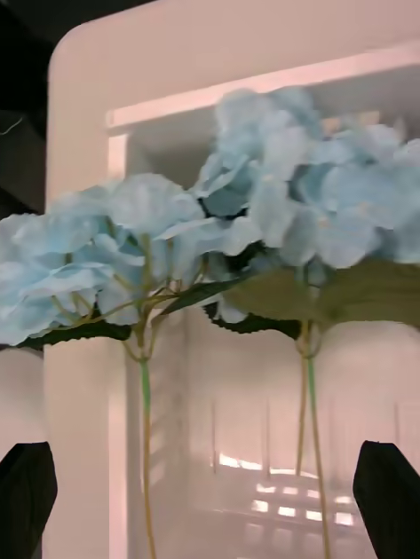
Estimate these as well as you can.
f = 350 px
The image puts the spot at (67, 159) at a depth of 416 mm.
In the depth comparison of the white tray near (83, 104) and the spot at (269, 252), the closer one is the spot at (269, 252).
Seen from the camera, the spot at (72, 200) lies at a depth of 195 mm.
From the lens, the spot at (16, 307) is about 177 mm away.
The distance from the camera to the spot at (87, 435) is 378 mm.
